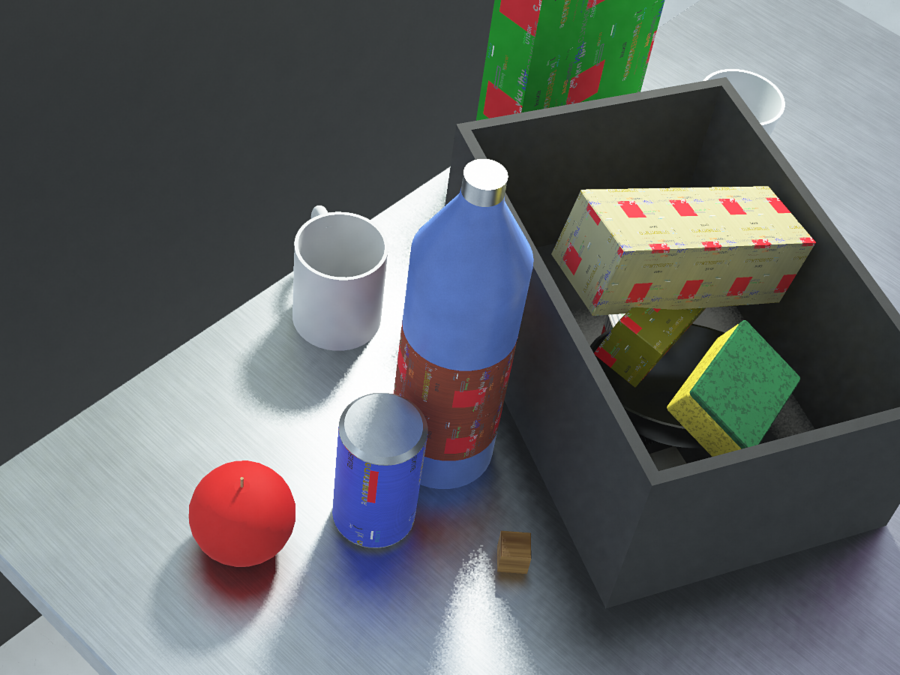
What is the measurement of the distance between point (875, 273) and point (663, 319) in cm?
34.8

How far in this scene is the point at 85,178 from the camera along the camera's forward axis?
1.56 m

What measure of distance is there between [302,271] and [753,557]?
1.426 ft

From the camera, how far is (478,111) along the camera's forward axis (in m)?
1.38

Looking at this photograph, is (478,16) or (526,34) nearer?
(526,34)

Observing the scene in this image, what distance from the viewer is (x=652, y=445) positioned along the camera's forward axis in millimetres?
1203

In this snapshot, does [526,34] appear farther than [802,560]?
Yes

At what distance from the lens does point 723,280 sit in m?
1.14

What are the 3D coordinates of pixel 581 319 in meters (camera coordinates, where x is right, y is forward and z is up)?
(0.120, 1.287, 0.016)

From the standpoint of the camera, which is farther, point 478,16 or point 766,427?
point 478,16

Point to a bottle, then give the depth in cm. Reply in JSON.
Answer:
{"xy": [463, 324], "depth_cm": 99.8}

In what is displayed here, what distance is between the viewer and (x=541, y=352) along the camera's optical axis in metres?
1.11

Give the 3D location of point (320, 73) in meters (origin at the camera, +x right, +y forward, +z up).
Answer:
(-0.163, 1.780, 0.332)

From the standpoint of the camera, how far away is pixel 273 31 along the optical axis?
1.66 meters

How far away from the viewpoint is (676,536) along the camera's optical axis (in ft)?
3.43

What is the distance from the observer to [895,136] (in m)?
1.50

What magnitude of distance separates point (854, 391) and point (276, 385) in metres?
0.48

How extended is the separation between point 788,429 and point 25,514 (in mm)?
640

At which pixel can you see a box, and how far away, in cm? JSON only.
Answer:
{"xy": [680, 248], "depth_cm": 108.7}
